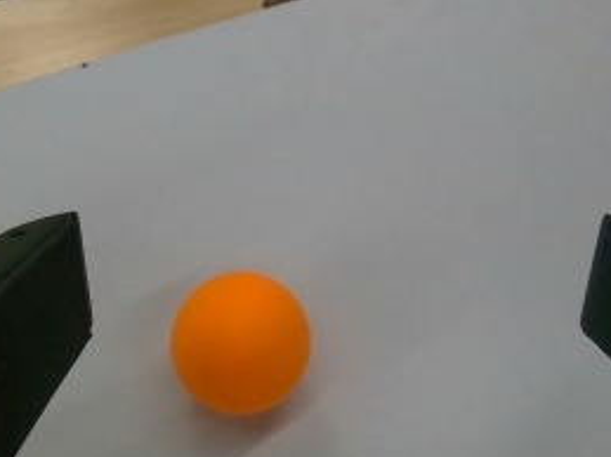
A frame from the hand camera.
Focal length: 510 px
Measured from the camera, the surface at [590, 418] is 17.6 centimeters away.
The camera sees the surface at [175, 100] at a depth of 23.3 centimeters.
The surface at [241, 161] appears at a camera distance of 21.8 centimeters.
